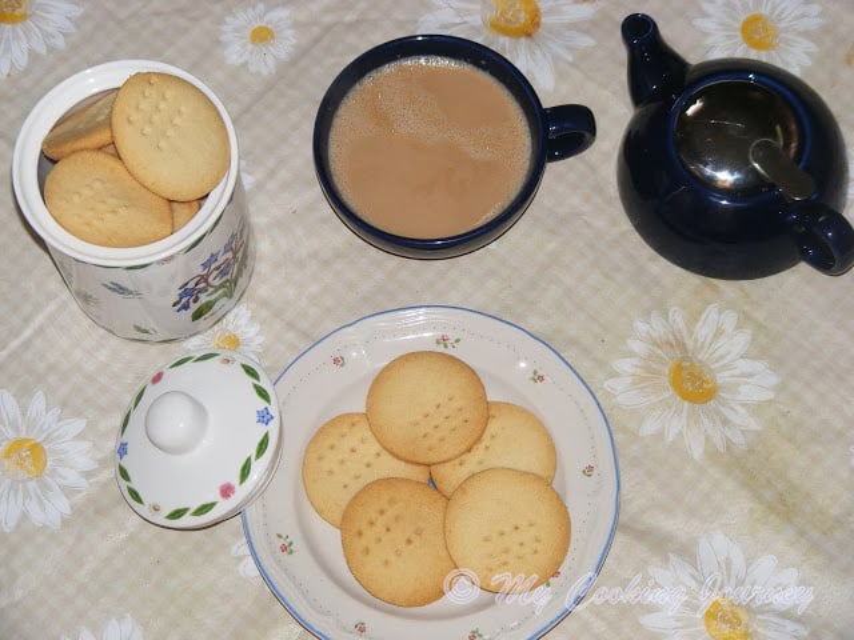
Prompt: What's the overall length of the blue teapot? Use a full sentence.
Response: The estimate for the length of the blue teapot is 16.6 cm.

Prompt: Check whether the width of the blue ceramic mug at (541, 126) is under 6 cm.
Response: No

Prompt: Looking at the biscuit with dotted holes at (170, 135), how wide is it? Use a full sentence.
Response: The biscuit with dotted holes at (170, 135) is approximately 6.5 cm in width.

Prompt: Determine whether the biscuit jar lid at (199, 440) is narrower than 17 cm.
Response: Yes

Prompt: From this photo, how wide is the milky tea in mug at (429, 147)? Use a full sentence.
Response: The width across the milky tea in mug at (429, 147) works out to 9.6 cm.

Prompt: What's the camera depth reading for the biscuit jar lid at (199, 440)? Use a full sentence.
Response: In camera coordinates, the biscuit jar lid at (199, 440) has a depth of 63.5 cm.

